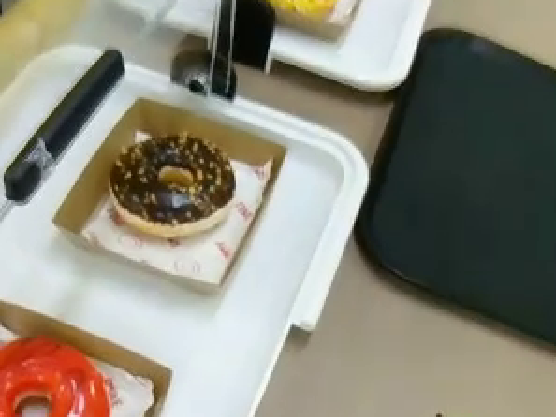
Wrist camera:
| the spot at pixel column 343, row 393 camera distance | 44.6 cm. |
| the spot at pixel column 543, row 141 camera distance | 64.0 cm. |
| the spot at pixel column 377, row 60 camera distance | 65.6 cm. |
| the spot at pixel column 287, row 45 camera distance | 63.1 cm. |
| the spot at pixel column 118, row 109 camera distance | 56.6 cm. |
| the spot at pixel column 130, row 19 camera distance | 36.4 cm. |
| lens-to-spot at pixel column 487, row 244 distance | 54.6 cm. |
